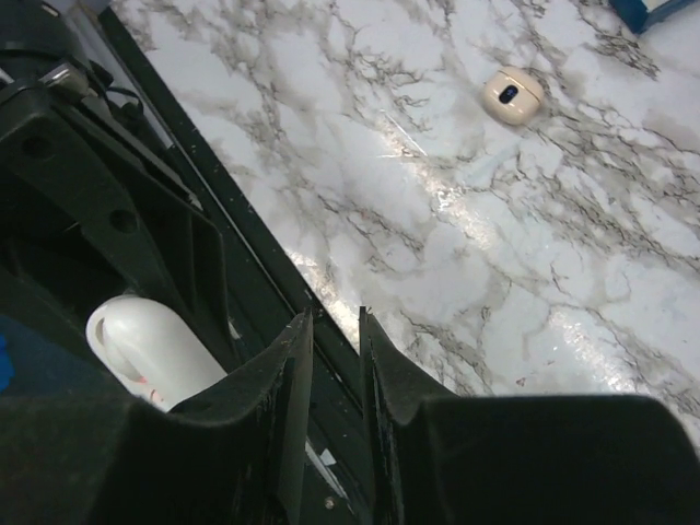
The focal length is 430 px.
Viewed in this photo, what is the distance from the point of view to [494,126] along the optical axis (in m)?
0.42

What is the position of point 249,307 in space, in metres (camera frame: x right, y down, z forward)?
(-0.113, 0.047, 0.470)

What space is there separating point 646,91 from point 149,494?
0.49 m

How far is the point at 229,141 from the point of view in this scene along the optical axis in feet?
1.65

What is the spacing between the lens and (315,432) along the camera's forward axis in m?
0.43

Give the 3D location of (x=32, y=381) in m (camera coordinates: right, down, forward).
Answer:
(-0.407, 0.148, 0.538)

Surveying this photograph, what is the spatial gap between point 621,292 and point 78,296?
403 mm

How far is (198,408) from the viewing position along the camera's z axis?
71 mm

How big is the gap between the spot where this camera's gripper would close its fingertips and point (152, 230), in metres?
0.09

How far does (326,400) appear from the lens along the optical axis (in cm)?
43.6

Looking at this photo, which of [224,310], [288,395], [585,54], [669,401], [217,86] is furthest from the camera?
[217,86]

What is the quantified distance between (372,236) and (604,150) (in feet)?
0.76

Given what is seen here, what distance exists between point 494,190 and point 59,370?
1.815 ft

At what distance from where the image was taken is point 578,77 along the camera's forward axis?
15.96 inches

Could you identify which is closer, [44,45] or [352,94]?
[44,45]

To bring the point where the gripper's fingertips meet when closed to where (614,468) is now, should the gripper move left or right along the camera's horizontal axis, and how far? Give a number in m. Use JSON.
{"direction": "right", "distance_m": 0.025}

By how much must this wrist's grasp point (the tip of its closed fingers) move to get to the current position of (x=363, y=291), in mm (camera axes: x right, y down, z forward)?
(17, 8, 289)

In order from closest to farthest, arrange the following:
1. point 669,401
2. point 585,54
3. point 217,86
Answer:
point 669,401
point 585,54
point 217,86

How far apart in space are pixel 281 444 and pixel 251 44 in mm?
526

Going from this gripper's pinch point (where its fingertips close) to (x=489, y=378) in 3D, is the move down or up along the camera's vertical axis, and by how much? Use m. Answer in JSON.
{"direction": "down", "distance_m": 0.086}

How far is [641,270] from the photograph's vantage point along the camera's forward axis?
0.37m

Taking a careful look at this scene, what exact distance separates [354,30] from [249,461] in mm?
502

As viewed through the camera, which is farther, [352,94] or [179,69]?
[179,69]

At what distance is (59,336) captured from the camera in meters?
0.16

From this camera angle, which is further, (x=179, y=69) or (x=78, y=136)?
(x=179, y=69)

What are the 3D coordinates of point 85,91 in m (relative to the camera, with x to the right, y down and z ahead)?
(-0.089, -0.057, 0.141)

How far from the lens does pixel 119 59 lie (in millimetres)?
564
